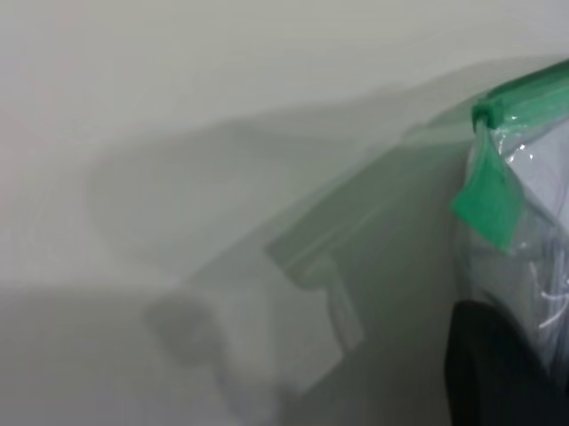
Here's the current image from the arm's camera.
* **measured depth of the point at (348, 14):** 17.9cm
